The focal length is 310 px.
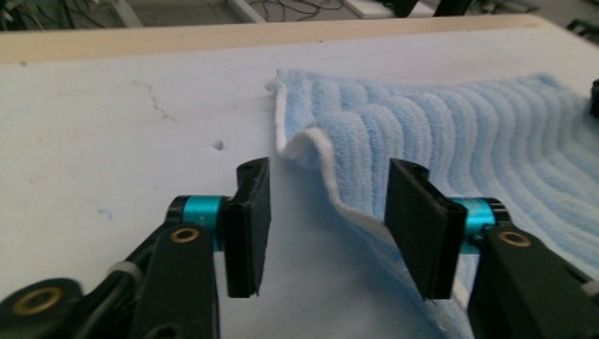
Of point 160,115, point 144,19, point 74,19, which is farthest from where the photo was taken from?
point 144,19

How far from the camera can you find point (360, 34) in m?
0.292

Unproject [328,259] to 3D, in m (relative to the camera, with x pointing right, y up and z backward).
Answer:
(0.012, -0.037, -0.128)

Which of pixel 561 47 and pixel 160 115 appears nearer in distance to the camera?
pixel 160 115

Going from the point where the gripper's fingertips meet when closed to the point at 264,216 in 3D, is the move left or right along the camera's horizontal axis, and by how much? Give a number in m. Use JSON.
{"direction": "left", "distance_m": 0.019}

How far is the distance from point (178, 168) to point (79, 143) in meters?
0.047

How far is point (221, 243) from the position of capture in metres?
0.075

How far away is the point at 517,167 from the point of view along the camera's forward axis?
184 mm

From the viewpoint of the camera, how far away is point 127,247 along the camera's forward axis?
115 millimetres

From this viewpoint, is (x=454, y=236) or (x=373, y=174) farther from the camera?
(x=373, y=174)

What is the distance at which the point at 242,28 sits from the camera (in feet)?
0.847

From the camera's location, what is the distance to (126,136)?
0.150 m

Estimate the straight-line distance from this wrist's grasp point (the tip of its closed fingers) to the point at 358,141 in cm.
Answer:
2.8

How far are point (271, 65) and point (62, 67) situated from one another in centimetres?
12.5

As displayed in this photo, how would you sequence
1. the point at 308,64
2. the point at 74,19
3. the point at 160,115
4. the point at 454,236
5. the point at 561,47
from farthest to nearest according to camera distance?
1. the point at 74,19
2. the point at 561,47
3. the point at 308,64
4. the point at 160,115
5. the point at 454,236

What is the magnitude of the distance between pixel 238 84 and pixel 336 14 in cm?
197.5

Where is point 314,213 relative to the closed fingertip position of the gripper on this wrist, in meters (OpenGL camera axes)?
(-0.003, -0.013, -0.028)

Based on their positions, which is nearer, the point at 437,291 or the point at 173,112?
the point at 437,291

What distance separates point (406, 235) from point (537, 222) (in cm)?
12.5

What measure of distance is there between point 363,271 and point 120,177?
0.112m

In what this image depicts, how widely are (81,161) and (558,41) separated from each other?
523mm

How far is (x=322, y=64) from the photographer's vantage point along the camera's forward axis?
0.767 ft

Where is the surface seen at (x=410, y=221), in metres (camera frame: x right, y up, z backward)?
(0.031, -0.014, -0.086)

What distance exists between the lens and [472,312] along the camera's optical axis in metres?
0.071

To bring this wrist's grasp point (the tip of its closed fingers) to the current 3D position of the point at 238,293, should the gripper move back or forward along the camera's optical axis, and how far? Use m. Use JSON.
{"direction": "back", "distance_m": 0.039}

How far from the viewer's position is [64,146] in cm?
14.0

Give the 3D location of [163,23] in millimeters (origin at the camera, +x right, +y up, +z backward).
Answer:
(-642, 688, -1431)
